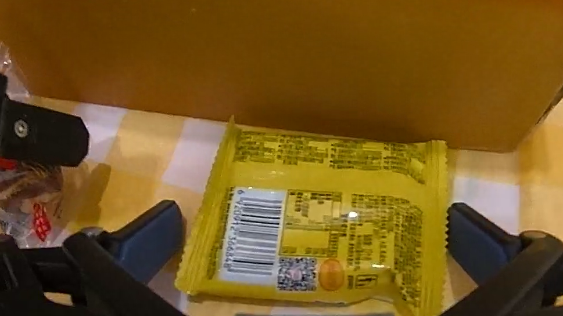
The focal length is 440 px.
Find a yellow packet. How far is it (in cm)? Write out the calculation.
Position in the image: (321, 226)
Edges: (202, 204), (445, 237)
Size in the image = sqrt((445 - 202)**2 + (237 - 204)**2) = 245 px
Real size ~ 8.1 cm
Distance from the camera = focal length * real size / size in the image = 440 * 8.1 / 245 = 14.5 cm
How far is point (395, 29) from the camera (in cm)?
12.2
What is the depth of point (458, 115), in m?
0.151
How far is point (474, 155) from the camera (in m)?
0.168
